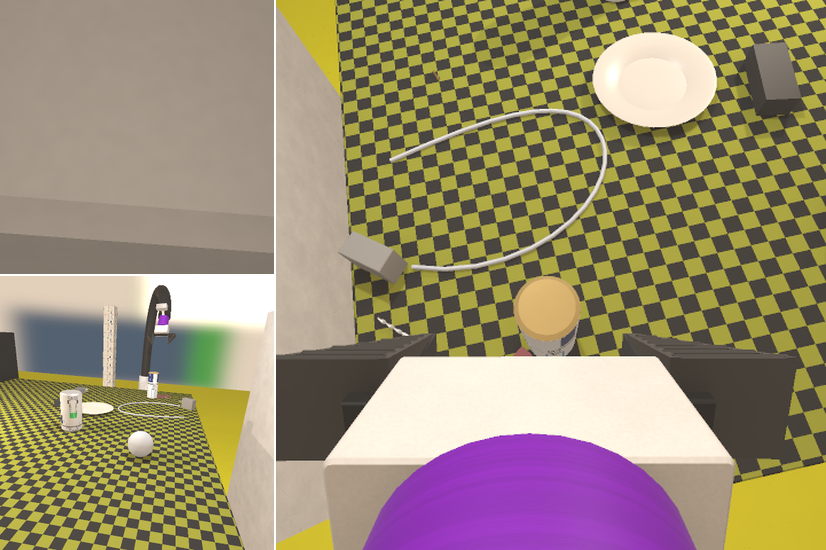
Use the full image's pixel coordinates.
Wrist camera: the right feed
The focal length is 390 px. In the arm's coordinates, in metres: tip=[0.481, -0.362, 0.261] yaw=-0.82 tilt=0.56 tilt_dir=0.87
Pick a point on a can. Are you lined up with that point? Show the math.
Can: at (548, 315)
Where the gripper would land: (548, 383)
Gap right in the image ≈ 0.004 m
Gap up in the image ≈ 0.043 m
Image right, in the arm's axes = (cos(yaw), sin(yaw)) = (cos(-0.82), sin(-0.82)) = (0.682, -0.731)
Image up, in the arm's axes = (-sin(yaw), cos(yaw)) = (0.731, 0.682)
Move = gap right * image right + gap up * image up = 0.004 * (0.682, -0.731) + 0.043 * (0.731, 0.682) = (0.034, 0.026) m
Target = tip + move = (0.481, -0.362) + (0.034, 0.026) = (0.515, -0.336) m
Length of the move = sqrt(0.034^2 + 0.026^2) = 0.043 m
Lined up (within 0.02 m)? 0.043 >= 0.02, so no
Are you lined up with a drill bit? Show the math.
Drill bit: at (392, 326)
Where the gripper would land: (548, 383)
Gap right in the image ≈ -0.176 m
Gap up in the image ≈ 0.064 m
Image right, in the arm's axes = (cos(yaw), sin(yaw)) = (cos(-0.82), sin(-0.82)) = (0.682, -0.731)
Image up, in the arm's axes = (-sin(yaw), cos(yaw)) = (0.731, 0.682)
Move = gap right * image right + gap up * image up = -0.176 * (0.682, -0.731) + 0.064 * (0.731, 0.682) = (-0.073, 0.172) m
Target = tip + move = (0.481, -0.362) + (-0.073, 0.172) = (0.408, -0.190) m
Length of the move = sqrt((-0.073)^2 + 0.172^2) = 0.187 m
Lined up (within 0.02 m)? 0.187 >= 0.02, so no
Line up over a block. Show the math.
Block: at (373, 256)
Where the gripper would land: (548, 383)
Gap right in the image ≈ -0.187 m
Gap up in the image ≈ 0.134 m
Image right, in the arm's axes = (cos(yaw), sin(yaw)) = (cos(-0.82), sin(-0.82)) = (0.682, -0.731)
Image up, in the arm's axes = (-sin(yaw), cos(yaw)) = (0.731, 0.682)
Move = gap right * image right + gap up * image up = -0.187 * (0.682, -0.731) + 0.134 * (0.731, 0.682) = (-0.030, 0.228) m
Target = tip + move = (0.481, -0.362) + (-0.030, 0.228) = (0.451, -0.134) m
Length of the move = sqrt((-0.030)^2 + 0.228^2) = 0.230 m
Lined up already (within 0.02 m)? 0.230 >= 0.02, so no
